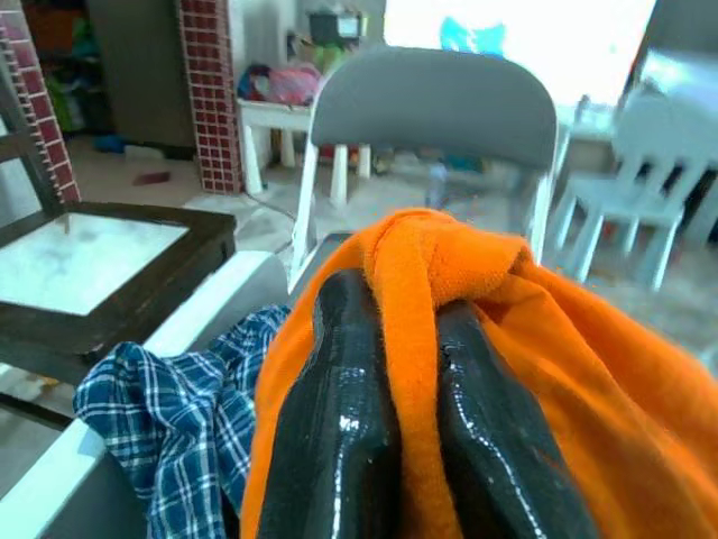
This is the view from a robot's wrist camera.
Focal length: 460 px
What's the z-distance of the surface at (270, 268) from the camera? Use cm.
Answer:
40.0
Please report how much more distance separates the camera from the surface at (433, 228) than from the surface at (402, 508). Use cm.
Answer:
3.0
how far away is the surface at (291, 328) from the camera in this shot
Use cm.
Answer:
12.5
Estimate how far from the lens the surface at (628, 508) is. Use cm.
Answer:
8.0
